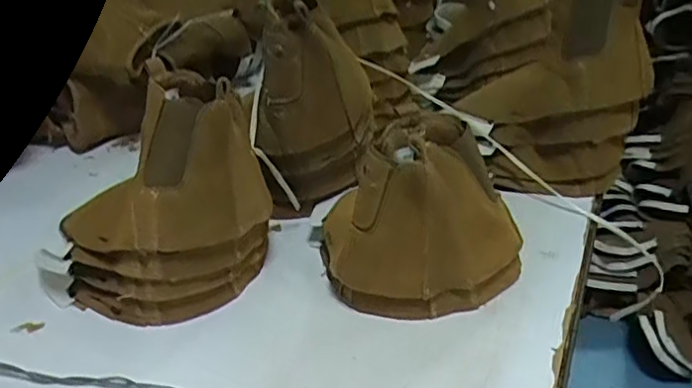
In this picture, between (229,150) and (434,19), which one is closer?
(229,150)

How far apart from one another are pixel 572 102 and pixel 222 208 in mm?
408

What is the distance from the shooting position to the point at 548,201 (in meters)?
0.717

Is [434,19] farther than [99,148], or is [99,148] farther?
[434,19]

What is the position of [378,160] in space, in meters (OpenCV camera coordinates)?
(0.027, -0.027, 0.506)

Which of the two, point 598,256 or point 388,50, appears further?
point 598,256

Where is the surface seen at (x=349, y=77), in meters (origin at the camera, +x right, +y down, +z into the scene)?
(0.004, -0.125, 0.660)

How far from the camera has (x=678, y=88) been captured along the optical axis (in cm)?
168.2

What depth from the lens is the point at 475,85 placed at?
2.940ft

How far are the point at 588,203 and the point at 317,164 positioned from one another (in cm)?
31.6

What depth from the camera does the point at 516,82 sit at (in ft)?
2.404

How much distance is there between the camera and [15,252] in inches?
27.92

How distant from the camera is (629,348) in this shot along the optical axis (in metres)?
1.582

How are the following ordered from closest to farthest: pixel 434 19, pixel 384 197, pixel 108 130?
pixel 384 197
pixel 108 130
pixel 434 19

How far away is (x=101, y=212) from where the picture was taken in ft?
1.875

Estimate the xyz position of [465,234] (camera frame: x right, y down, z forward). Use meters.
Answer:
(0.102, 0.034, 0.524)

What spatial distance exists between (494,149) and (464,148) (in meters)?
0.225

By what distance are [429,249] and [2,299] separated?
0.444m

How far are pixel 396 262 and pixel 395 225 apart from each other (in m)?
0.035

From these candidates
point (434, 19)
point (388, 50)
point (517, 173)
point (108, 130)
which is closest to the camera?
point (517, 173)

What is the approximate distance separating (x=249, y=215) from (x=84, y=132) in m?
0.525

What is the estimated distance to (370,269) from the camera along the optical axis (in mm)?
532

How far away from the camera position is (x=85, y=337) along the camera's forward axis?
0.595 meters
